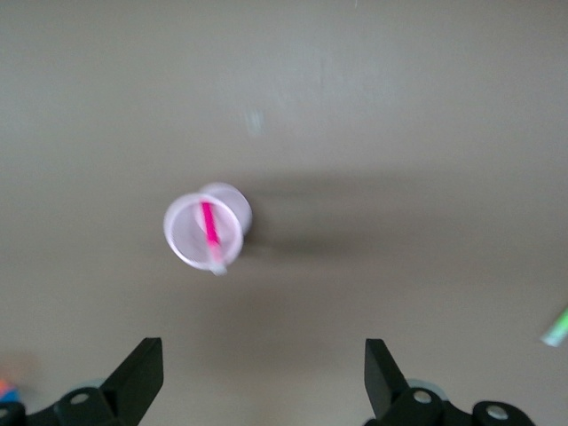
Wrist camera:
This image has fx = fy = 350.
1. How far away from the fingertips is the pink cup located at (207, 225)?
30.6 cm
